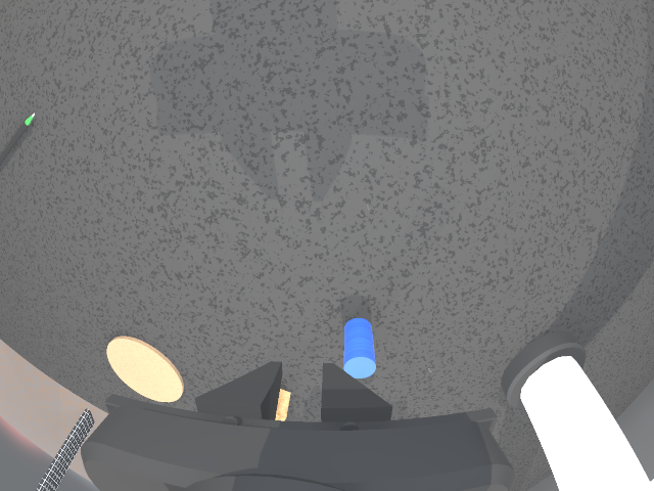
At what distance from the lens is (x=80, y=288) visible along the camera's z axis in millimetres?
228

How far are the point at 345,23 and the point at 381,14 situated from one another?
2.1cm

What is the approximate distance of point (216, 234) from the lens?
0.650 feet

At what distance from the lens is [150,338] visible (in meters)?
0.24

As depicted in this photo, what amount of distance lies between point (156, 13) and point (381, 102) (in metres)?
0.15

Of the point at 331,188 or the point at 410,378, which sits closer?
the point at 331,188

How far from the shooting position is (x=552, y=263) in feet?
0.64

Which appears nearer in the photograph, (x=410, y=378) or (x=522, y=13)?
(x=522, y=13)

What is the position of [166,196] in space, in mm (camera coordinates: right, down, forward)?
(-107, -32, 189)

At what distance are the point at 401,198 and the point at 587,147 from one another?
144 millimetres

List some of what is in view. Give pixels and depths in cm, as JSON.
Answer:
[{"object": "coaster", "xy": [145, 369], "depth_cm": 25.8}, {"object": "pen", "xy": [15, 138], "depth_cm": 16.3}, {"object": "cylinder", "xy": [359, 349], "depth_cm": 18.9}]

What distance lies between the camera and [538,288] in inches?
8.03

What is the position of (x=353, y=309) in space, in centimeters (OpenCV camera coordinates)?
(1.8, 4.5, 21.7)

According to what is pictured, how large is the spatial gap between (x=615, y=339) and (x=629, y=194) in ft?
0.56

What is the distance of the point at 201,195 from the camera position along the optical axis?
0.615 feet

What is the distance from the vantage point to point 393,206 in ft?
0.61

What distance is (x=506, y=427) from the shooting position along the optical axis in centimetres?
28.2

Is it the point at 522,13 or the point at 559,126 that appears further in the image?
the point at 559,126
